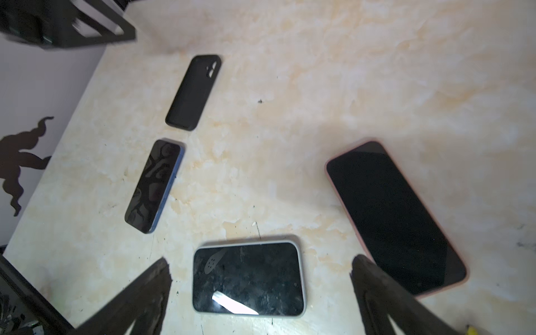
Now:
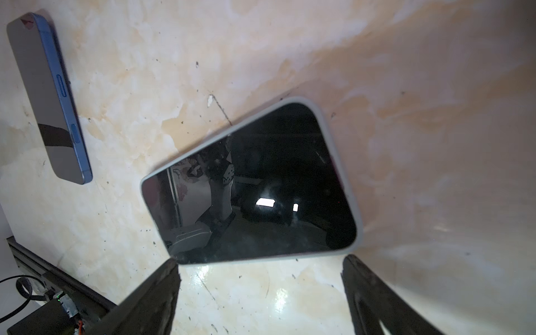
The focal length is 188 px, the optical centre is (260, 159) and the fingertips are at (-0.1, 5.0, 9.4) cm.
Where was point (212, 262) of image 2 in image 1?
[217, 313]
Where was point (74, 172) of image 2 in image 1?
[145, 224]
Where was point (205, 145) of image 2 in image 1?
[243, 244]
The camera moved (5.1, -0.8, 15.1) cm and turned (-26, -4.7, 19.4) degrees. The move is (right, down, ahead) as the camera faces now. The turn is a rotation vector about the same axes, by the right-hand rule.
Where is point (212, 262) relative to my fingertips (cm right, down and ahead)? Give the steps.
In image 1: (217, 313)
Lens distortion: small
Corrected for the turn = (217, 313) rotated by (26, 4.7, -19.4) degrees = (270, 206)
Parallax in x = 270 - 212 = 58 px
Pixels from centre = 270 - 260 = 10 px
Depth = (focal length × move right - pixels from centre × move ahead) / parallax = (188 × 5.1 - 10 × 15.1) / 58 = (958.8 - 151) / 58 = 807.8 / 58 = 13.9 cm
Right of the camera ≈ -3.5 cm
Down from the camera ≈ 7.2 cm
From the fingertips = (right, down, depth) - fingertips = (-3.5, 7.2, 13.9) - (-0.1, 5.0, 9.4) = (-3.4, 2.2, 4.5) cm
Between the fingers? no
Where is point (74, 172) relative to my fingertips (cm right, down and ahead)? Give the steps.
In image 1: (145, 224)
Lens distortion: small
Corrected for the turn = (145, 224) rotated by (26, 4.7, -19.4) degrees = (184, 165)
Parallax in x = 184 - 74 = 110 px
Pixels from centre = 184 - 260 = -76 px
Depth = (focal length × move right - pixels from centre × move ahead) / parallax = (188 × 5.1 - (-76) × 15.1) / 110 = (958.8 - (-1147.6)) / 110 = 2106.4 / 110 = 19.1 cm
Right of the camera = (x - centre x) × depth / focal length = (74 - 260) × 19.1 / 188 = -18.9 cm
Down from the camera = (y - centre y) × depth / focal length = (172 - 159) × 19.1 / 188 = 1.3 cm
From the fingertips = (right, down, depth) - fingertips = (-18.9, 1.3, 19.1) - (-0.1, 5.0, 9.4) = (-18.8, -3.7, 9.7) cm
Between the fingers? no
